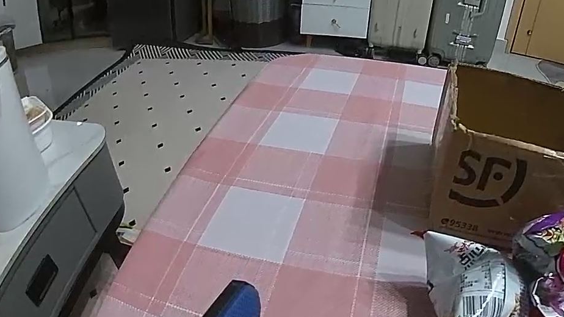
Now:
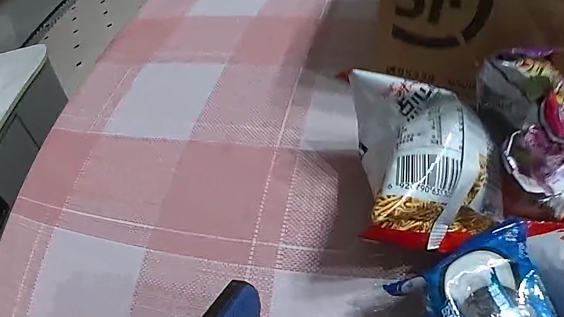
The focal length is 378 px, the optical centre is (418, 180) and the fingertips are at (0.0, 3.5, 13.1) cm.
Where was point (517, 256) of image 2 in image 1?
out of view
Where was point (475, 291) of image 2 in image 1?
out of view
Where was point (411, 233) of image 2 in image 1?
out of view
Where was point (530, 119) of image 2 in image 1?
[549, 269]
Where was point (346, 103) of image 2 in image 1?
[411, 245]
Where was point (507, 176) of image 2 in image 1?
[533, 307]
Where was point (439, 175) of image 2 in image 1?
[489, 309]
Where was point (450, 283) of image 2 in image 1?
out of view
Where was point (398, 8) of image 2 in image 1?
[456, 178]
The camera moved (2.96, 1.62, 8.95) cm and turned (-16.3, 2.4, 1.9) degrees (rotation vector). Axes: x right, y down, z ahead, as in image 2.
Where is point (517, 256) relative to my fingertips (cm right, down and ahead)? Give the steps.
In image 1: out of view, so can't triangulate
Depth by eye ≈ 16.3 cm
Right of the camera ≈ 4.4 cm
Down from the camera ≈ 3.4 cm
From the fingertips = (right, down, depth) - fingertips = (4.4, 3.4, 16.3) - (0.0, 3.5, 13.1) = (4.4, -0.1, 3.2) cm
Is that point where the fingertips would close? no
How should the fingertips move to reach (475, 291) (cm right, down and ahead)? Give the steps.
In image 1: out of view, so can't triangulate
Depth by eye ≈ 14.8 cm
Right of the camera ≈ 2.3 cm
Down from the camera ≈ 4.5 cm
From the fingertips = (right, down, depth) - fingertips = (2.3, 4.5, 14.8) - (0.0, 3.5, 13.1) = (2.3, 1.0, 1.7) cm
Is that point where the fingertips would close? maybe
